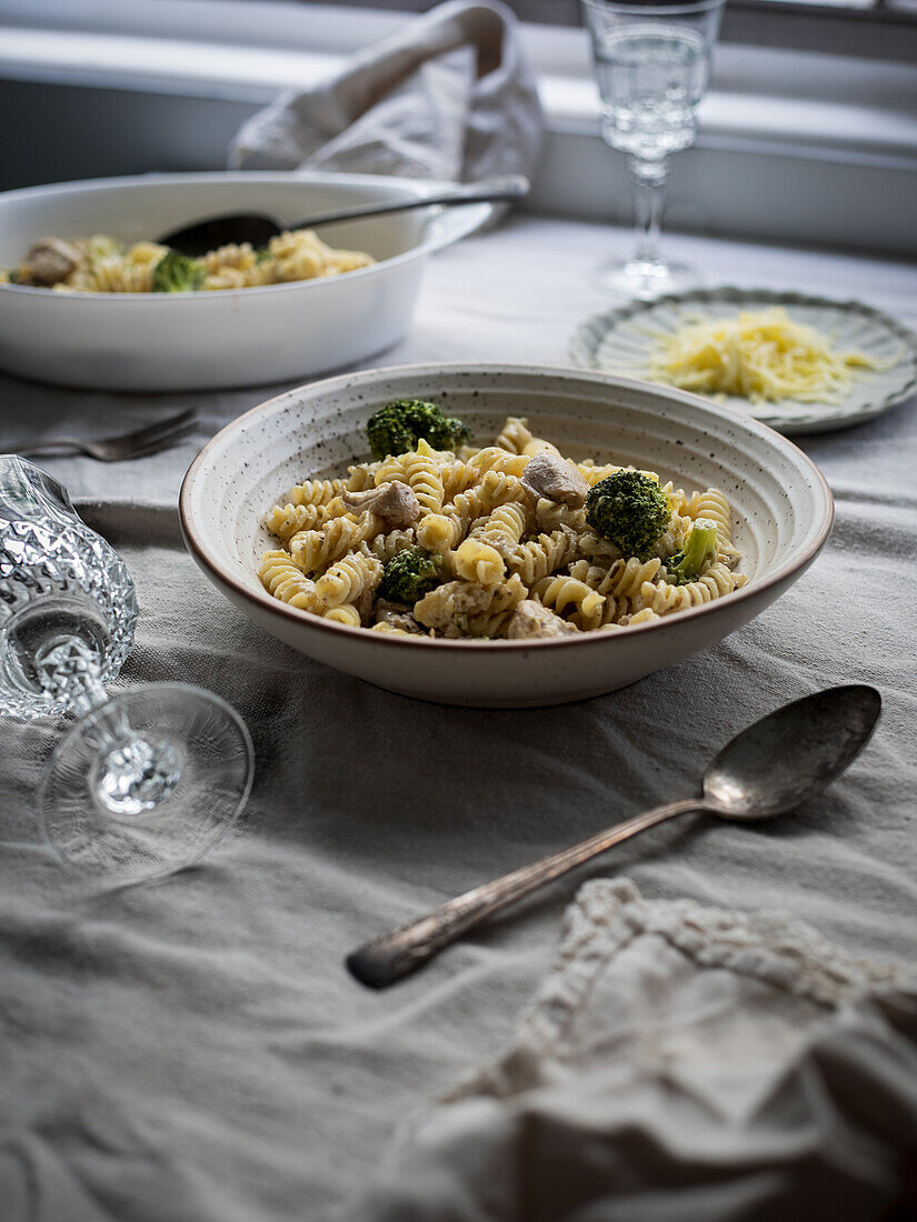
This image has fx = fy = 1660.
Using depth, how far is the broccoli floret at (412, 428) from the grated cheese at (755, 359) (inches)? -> roughly 7.6 inches
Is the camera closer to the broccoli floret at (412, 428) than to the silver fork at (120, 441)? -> Yep.
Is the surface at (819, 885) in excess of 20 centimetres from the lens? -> Yep.
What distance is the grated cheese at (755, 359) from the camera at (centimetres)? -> 72.2 centimetres or so.
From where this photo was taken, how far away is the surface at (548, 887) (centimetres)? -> 47.8 centimetres from the camera.
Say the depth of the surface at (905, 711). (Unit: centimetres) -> Its depth is about 54.2 centimetres.
